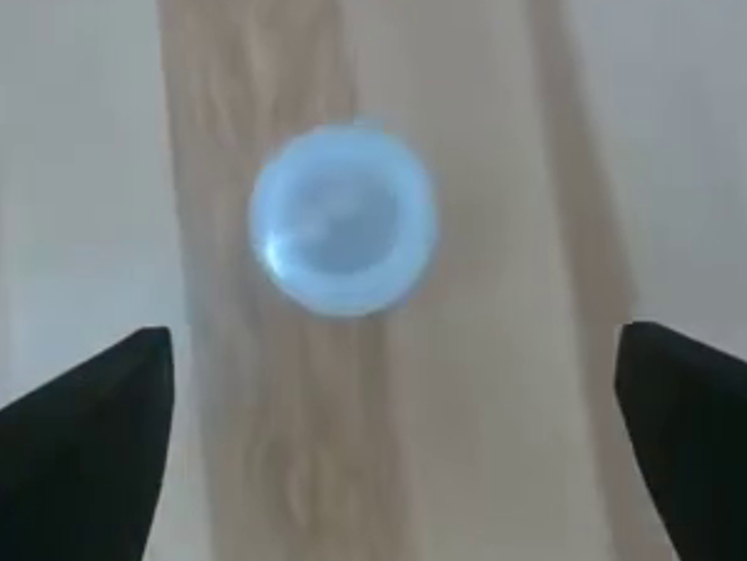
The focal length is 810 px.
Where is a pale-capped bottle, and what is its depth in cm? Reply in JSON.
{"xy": [344, 220], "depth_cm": 13.3}
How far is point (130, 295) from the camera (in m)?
0.194
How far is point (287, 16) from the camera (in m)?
0.200
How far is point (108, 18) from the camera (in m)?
0.202
